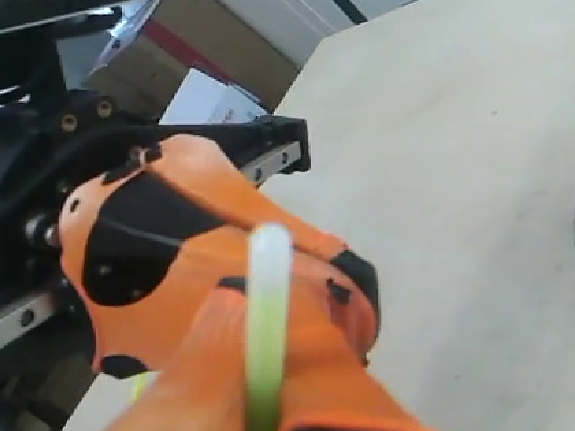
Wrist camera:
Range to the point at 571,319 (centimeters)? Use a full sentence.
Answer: From the viewpoint of this photo, the point at 571,319 is 40.7 cm away.
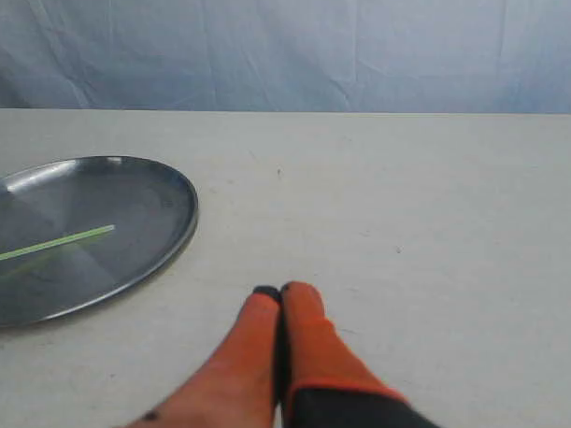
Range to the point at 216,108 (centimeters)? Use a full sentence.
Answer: From the viewpoint of this photo, the point at 216,108 is 82.7 cm away.
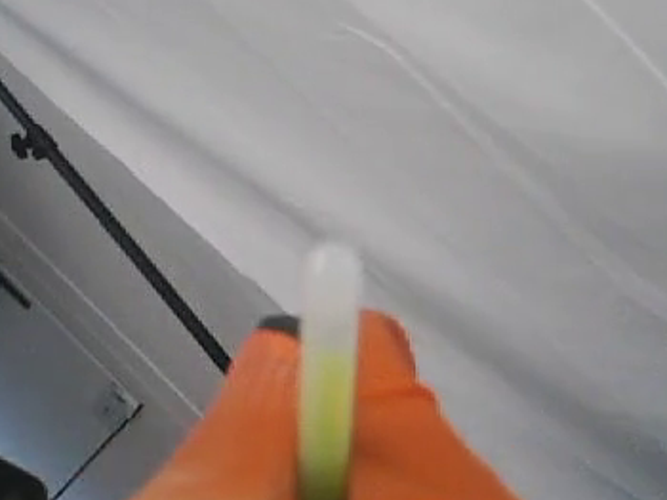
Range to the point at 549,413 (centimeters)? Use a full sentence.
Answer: From the viewpoint of this photo, the point at 549,413 is 96.7 cm away.
